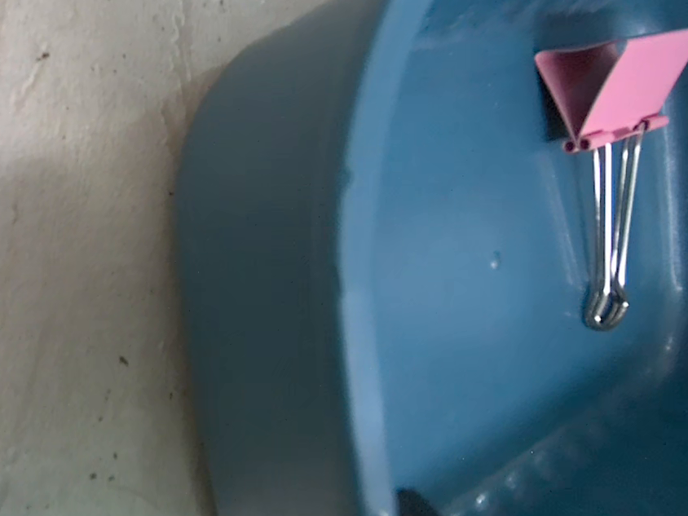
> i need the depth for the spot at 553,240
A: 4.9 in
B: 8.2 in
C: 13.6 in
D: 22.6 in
B
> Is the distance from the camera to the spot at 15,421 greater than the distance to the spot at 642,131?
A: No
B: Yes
A
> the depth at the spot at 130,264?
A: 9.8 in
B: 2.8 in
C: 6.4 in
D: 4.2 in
D
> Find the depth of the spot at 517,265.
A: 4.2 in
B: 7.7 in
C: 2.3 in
B
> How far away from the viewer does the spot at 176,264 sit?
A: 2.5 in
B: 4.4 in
B
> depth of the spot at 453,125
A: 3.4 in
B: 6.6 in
B
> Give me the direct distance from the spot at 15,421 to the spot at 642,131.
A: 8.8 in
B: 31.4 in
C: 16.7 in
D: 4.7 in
A
